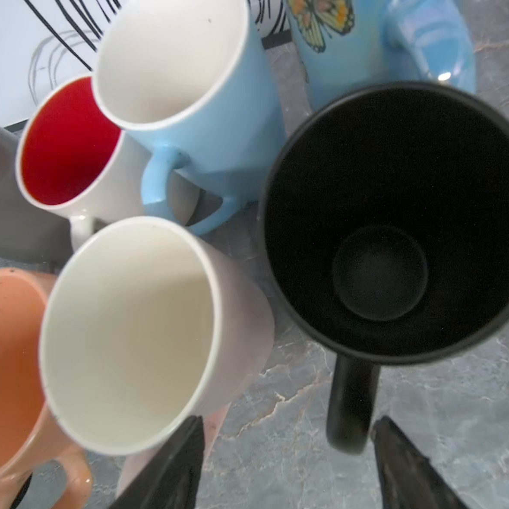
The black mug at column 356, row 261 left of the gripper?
nope
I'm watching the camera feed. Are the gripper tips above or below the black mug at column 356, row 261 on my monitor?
below
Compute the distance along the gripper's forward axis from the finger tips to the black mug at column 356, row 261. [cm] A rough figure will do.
11
